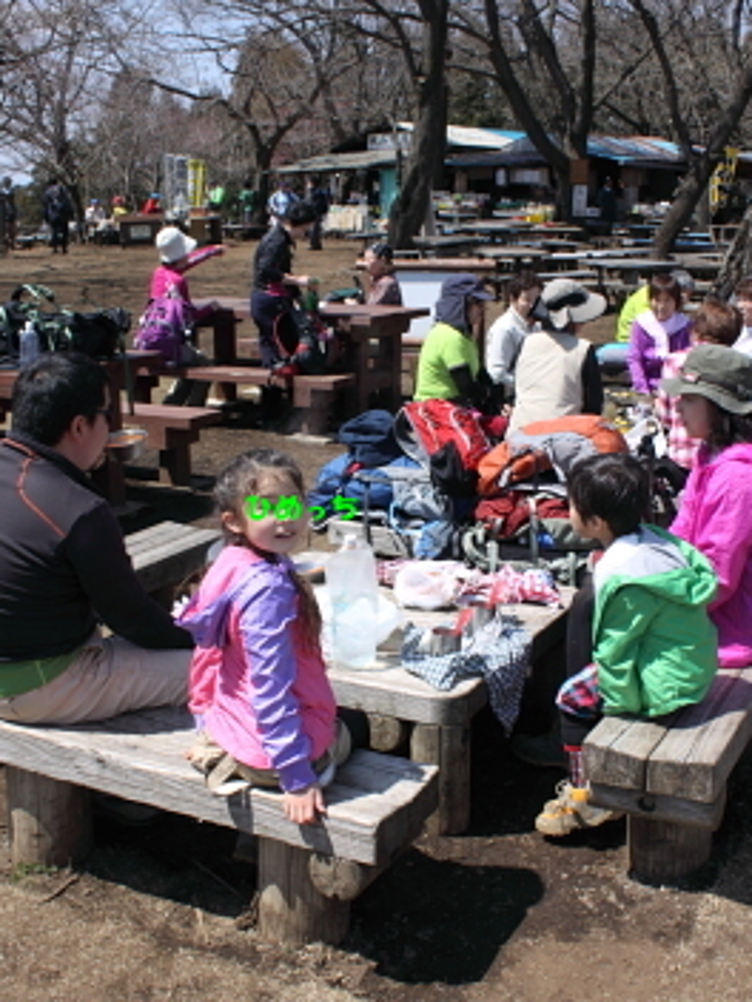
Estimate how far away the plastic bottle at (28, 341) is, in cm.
703.5
